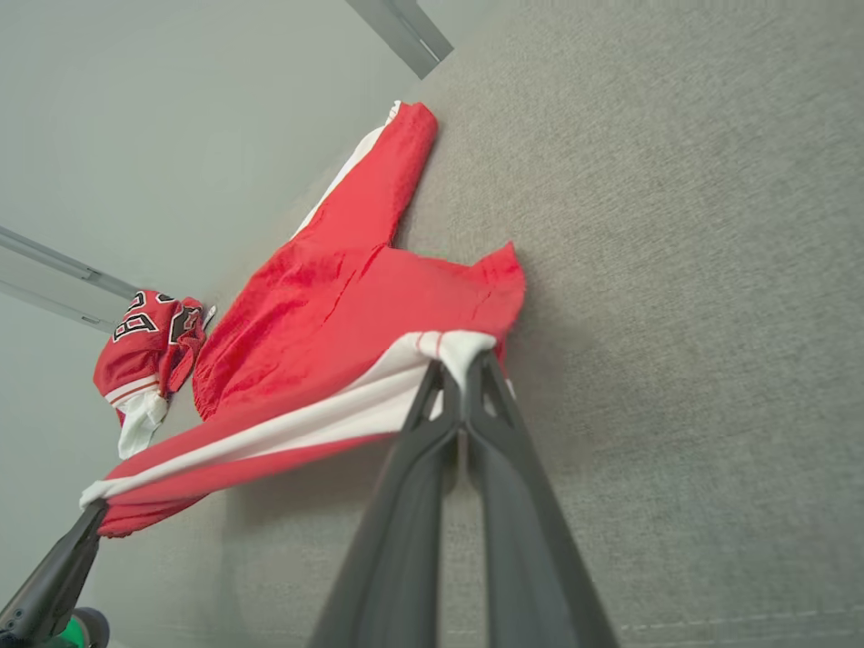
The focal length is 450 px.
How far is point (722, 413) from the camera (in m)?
0.156
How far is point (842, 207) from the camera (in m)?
0.152
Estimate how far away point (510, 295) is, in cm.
22.1
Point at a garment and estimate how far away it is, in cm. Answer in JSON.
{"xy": [315, 339], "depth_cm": 31.6}
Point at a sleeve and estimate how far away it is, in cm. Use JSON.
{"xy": [356, 214], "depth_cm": 34.4}
